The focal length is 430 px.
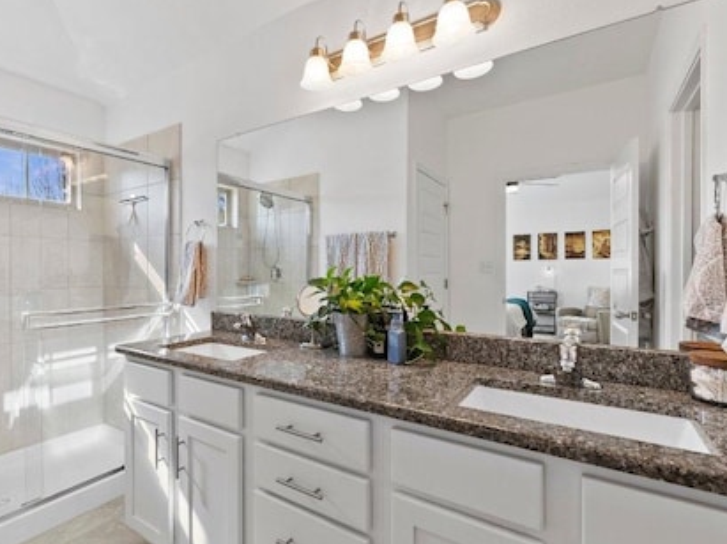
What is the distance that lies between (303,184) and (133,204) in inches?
51.5

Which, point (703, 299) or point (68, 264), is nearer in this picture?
point (703, 299)

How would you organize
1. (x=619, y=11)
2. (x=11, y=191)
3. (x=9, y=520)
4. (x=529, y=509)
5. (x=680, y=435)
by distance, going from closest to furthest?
1. (x=529, y=509)
2. (x=680, y=435)
3. (x=619, y=11)
4. (x=9, y=520)
5. (x=11, y=191)

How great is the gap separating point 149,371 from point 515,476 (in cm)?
133

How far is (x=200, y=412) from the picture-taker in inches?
57.3

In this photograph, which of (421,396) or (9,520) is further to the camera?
(9,520)

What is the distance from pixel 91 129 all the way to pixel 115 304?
1.26 m

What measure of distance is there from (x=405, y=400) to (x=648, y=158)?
3.34 ft

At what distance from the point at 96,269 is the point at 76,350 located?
53cm

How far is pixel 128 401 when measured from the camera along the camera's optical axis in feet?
5.60

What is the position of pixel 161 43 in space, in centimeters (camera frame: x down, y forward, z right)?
(-130, 231, -116)

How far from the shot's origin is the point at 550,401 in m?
1.31

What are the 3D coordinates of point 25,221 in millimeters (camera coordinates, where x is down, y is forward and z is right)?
(-305, 2322, -2042)

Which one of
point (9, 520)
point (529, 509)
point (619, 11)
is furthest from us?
point (9, 520)

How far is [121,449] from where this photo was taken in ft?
7.74

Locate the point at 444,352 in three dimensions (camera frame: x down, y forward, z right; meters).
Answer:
(0.29, 1.65, 0.28)

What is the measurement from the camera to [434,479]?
1.07 meters

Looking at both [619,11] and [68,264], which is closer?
[619,11]

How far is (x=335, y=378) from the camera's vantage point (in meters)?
1.33

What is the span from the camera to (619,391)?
4.33 ft

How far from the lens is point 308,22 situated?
2016mm

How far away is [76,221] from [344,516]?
244 centimetres

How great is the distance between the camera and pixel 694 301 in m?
1.30
